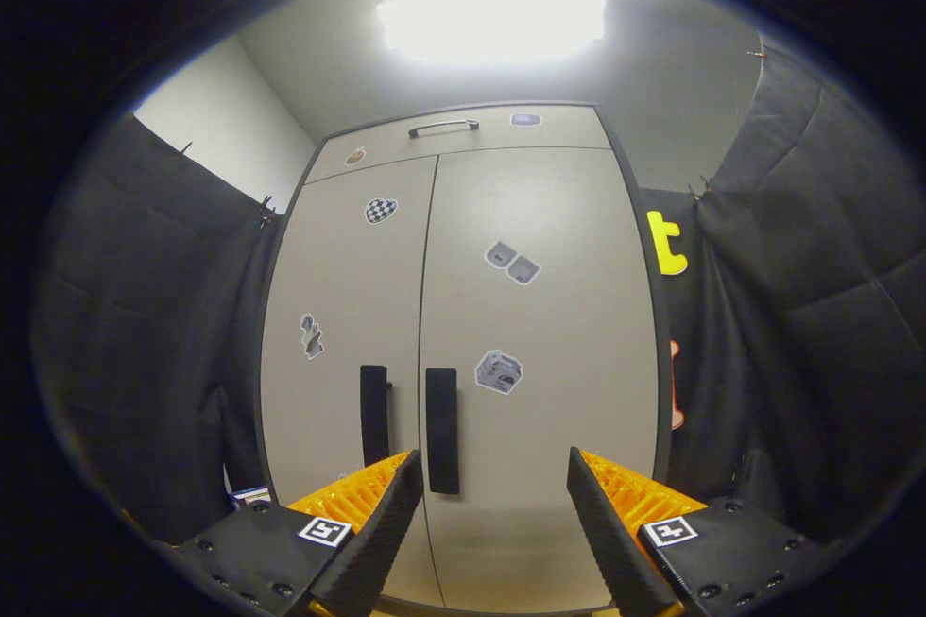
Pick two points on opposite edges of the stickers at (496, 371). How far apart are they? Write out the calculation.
Physical span ≈ 4.6 cm
Endpoints: (478, 362), (519, 382)
Span in pixels = √((519 − 478)² + (382 − 362)²) = 46 px
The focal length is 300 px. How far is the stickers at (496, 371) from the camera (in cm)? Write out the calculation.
Depth = focal length × physical span / span in pixels = 300 × 4.6 / 46 = 30.0 cm
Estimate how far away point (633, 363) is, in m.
0.281
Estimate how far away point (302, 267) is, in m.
0.358
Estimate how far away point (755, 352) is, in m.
0.604
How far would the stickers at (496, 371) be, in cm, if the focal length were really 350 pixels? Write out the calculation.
Depth = focal length × physical span / span in pixels = 350 × 4.6 / 46 = 35.0 cm
